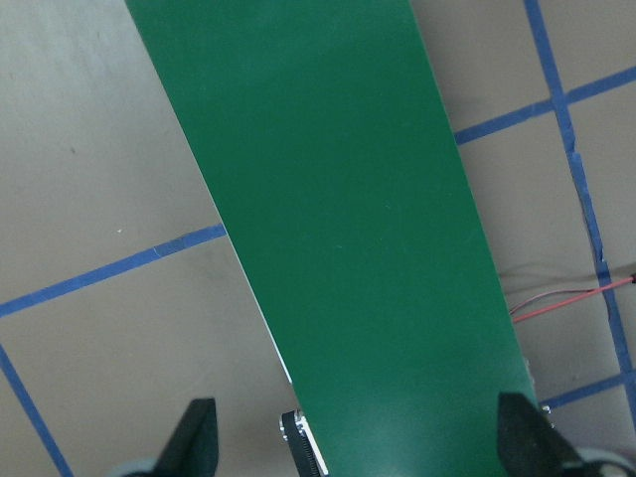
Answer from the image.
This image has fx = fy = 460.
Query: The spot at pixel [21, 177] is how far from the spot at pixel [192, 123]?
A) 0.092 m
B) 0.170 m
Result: B
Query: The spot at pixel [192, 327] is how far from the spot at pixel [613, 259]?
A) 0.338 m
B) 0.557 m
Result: A
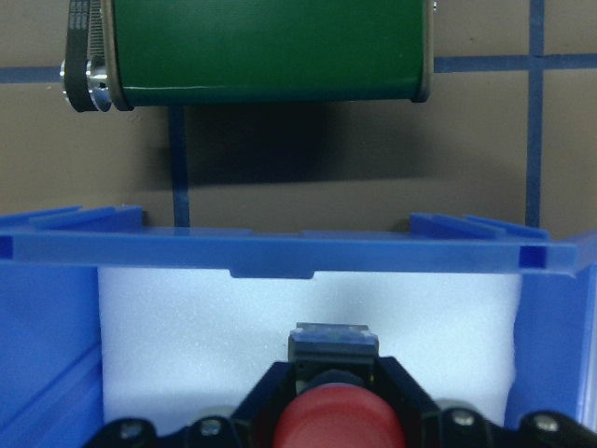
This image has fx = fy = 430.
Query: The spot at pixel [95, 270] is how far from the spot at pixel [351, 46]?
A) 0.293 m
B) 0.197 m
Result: B
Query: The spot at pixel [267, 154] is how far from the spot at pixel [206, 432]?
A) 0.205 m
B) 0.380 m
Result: A
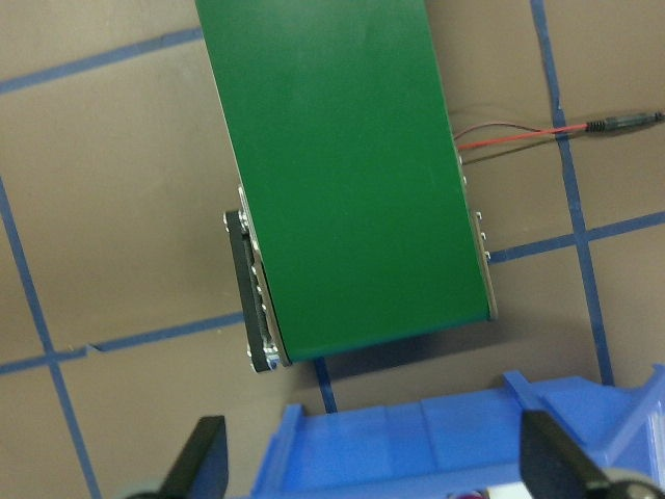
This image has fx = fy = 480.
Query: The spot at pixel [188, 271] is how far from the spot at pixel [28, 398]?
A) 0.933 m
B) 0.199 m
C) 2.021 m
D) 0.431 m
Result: B
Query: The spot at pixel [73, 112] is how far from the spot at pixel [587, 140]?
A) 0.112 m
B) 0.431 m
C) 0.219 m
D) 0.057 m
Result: B
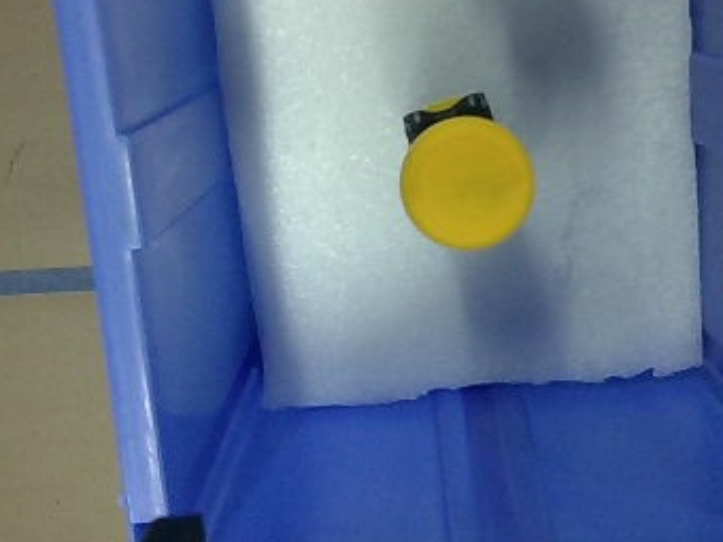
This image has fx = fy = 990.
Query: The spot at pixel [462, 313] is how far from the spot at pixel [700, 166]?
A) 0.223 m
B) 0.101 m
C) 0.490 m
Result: B
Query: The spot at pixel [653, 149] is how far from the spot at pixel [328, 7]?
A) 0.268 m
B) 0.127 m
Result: B
